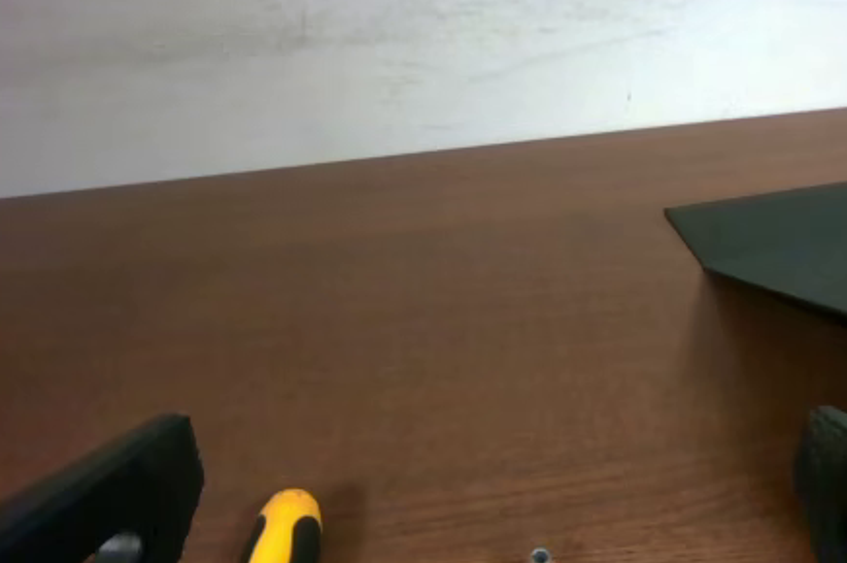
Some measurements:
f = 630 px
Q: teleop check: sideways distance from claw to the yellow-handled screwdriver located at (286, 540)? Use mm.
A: 81 millimetres to the left
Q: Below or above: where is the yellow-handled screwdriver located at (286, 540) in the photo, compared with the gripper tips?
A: below
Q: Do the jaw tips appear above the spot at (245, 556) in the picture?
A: yes
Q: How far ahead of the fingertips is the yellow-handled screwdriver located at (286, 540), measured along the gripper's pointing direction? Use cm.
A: roughly 8.9 centimetres
